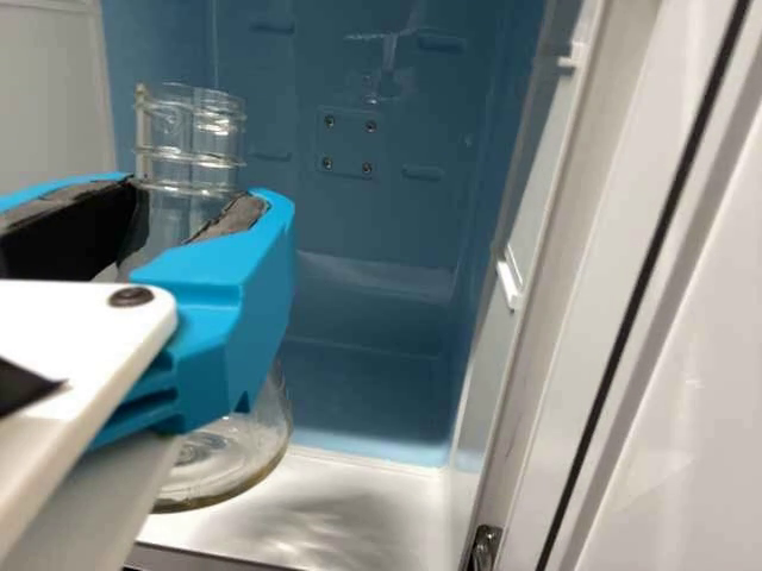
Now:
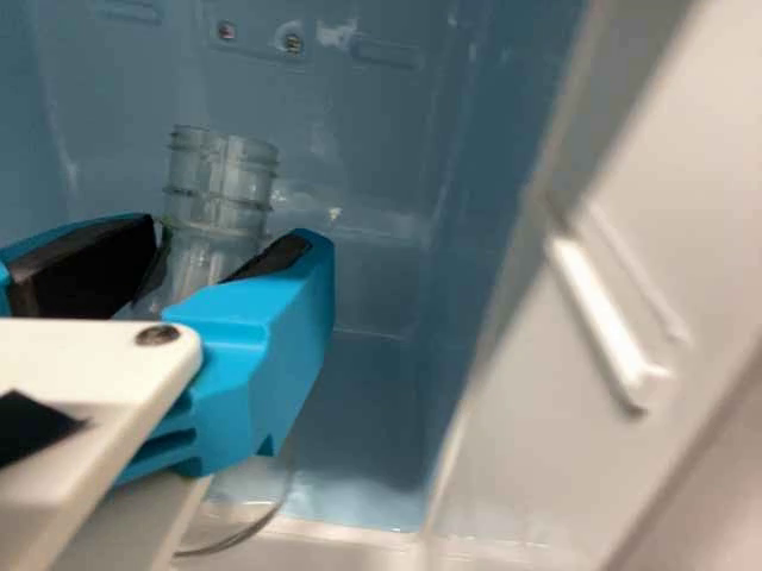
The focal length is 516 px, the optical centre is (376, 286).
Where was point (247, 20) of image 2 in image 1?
[339, 157]
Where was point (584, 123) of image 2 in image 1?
[507, 208]
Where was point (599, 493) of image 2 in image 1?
[506, 359]
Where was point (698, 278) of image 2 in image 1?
[529, 261]
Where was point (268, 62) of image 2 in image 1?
[351, 180]
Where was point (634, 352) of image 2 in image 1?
[515, 296]
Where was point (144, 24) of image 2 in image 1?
[279, 161]
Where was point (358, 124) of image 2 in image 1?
[407, 215]
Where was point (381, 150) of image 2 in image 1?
[422, 231]
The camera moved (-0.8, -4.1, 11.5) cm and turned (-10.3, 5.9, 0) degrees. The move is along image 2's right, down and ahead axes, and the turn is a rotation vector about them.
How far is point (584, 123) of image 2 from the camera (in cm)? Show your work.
Match in image 1: (507, 208)
Lens distortion: small
Without the rotation = (507, 208) rotated by (10.3, -5.9, 0) degrees = (456, 112)
Shift in x = 456 − 584 = -128 px
Pixels from centre = 456 − 376 = 80 px
Depth = (focal length × move right − pixels from centre × move ahead) ÷ shift = (516 × (-0.8) − 80 × 11.5) ÷ (-128) = (-412.8 − 920) ÷ (-128) = -1332.8 ÷ (-128) = 10.4 cm
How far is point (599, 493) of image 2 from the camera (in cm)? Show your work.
Match in image 1: (506, 359)
Lens distortion: small
Without the rotation = (506, 359) rotated by (10.3, -5.9, 0) degrees = (450, 265)
Shift in y = 265 − 493 = -228 px
Pixels from centre = 265 − 286 = -21 px
Depth = (focal length × move down − pixels from centre × move ahead) ÷ shift = (516 × (-4.1) − (-21) × 11.5) ÷ (-228) = (-2115.6 − (-241.5)) ÷ (-228) = -1874.1 ÷ (-228) = 8.2 cm
